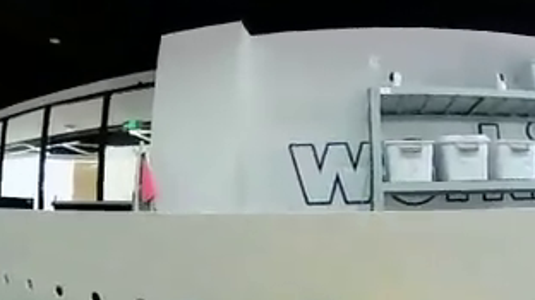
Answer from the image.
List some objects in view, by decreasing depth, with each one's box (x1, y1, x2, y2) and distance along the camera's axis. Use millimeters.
1. white storage bin: [384, 139, 434, 182]; 1989 mm
2. white storage bin: [434, 134, 489, 182]; 1955 mm

